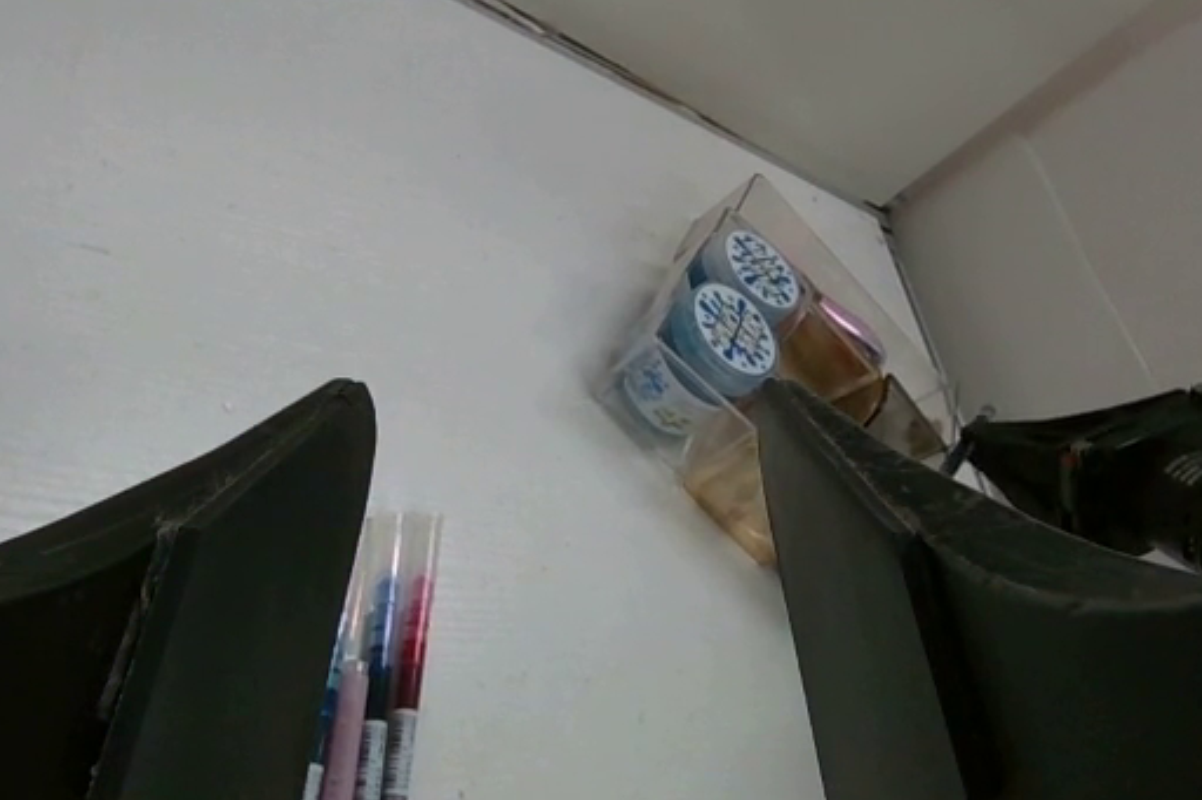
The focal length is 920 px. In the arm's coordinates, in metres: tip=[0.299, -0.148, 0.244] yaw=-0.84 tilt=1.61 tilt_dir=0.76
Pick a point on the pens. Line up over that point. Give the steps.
Pens: pixel (376, 707)
Spot straight below the gripper: (110, 731)
Gap right in the picture: about 0.089 m
Gap up in the picture: about 0.025 m
Picture right, in the arm's axes = (cos(yaw), sin(yaw)) = (cos(-0.84), sin(-0.84)) = (0.667, -0.745)
Picture up, in the arm's axes = (-sin(yaw), cos(yaw)) = (0.745, 0.667)
Move = gap right * picture right + gap up * picture up = 0.089 * (0.667, -0.745) + 0.025 * (0.745, 0.667) = (0.078, -0.050) m
New position = tip + move = (0.299, -0.148) + (0.078, -0.050) = (0.377, -0.198) m
Distance to move = sqrt(0.078^2 + (-0.050)^2) = 0.093 m
Lined up before moving (within 0.02 m)? 0.093 >= 0.02, so no
